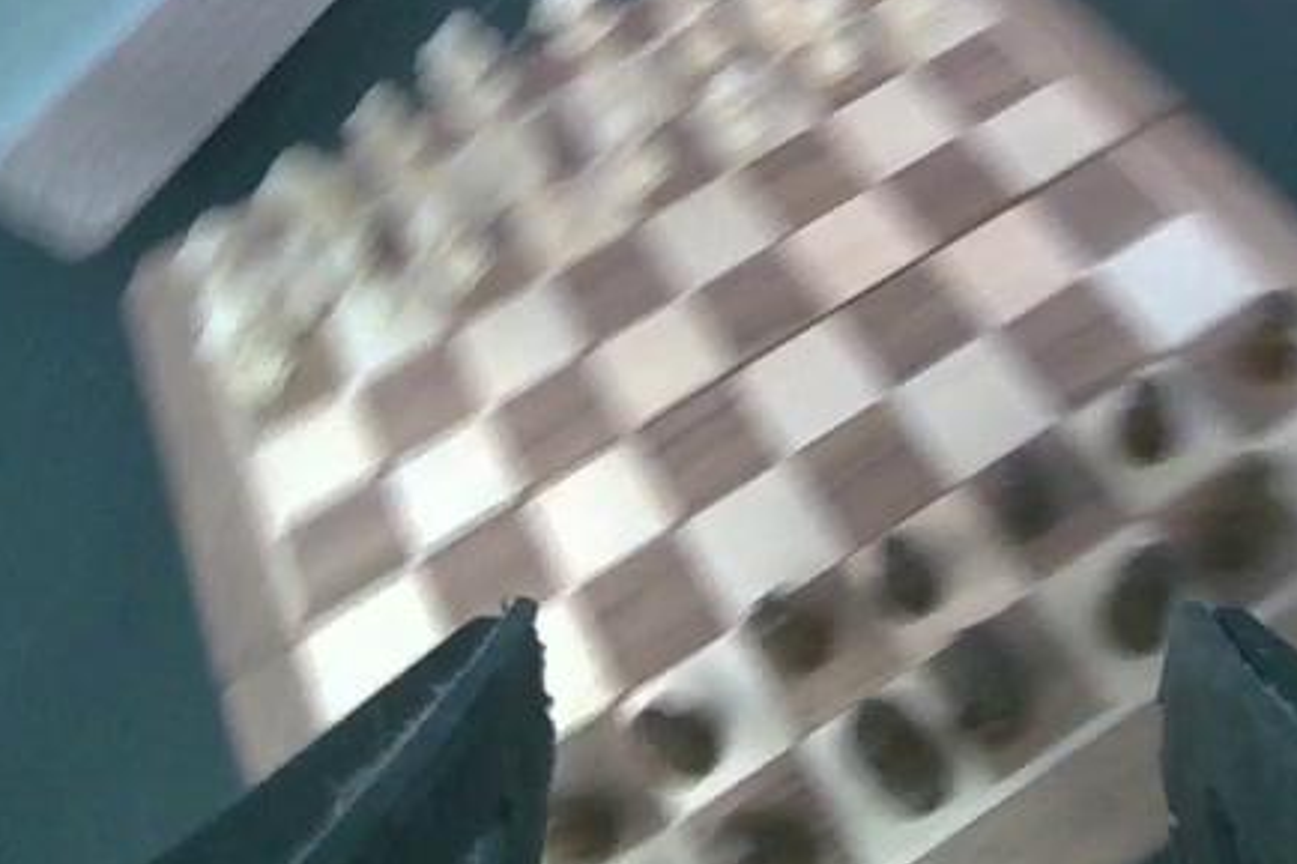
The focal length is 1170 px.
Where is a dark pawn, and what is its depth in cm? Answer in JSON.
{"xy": [909, 766], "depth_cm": 24.7}
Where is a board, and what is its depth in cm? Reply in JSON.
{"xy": [889, 303], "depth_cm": 30.8}
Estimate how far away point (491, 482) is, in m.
0.299
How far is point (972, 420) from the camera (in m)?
0.287
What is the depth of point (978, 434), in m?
0.284
